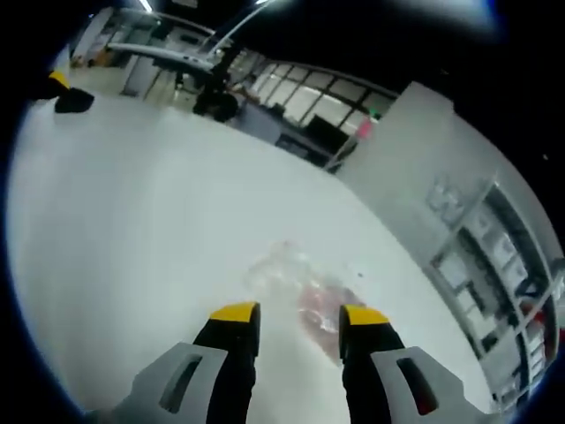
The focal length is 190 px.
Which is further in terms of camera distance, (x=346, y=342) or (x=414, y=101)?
(x=414, y=101)

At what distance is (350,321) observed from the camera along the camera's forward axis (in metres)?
0.085

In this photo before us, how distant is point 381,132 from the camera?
229.7cm

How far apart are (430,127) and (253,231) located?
2.862m

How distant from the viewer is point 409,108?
1.997 metres

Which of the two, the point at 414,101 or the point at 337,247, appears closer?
the point at 337,247

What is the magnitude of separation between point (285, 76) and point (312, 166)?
195.04 inches

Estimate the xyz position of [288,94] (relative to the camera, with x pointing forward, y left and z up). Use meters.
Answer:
(4.019, 0.172, 3.156)

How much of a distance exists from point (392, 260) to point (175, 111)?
0.704 m

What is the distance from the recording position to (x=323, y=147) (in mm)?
2501

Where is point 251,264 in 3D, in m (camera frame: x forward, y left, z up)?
(0.166, 0.040, -0.042)

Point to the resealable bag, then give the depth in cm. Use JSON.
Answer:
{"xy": [299, 287], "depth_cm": 18.2}

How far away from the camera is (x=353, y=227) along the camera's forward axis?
45.7cm

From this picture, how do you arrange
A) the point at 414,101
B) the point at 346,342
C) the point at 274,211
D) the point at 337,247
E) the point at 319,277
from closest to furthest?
1. the point at 346,342
2. the point at 319,277
3. the point at 274,211
4. the point at 337,247
5. the point at 414,101

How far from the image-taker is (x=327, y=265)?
24.8 centimetres

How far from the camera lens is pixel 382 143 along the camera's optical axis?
2.314 m

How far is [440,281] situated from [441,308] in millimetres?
1446

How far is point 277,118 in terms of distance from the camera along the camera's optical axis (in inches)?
80.96
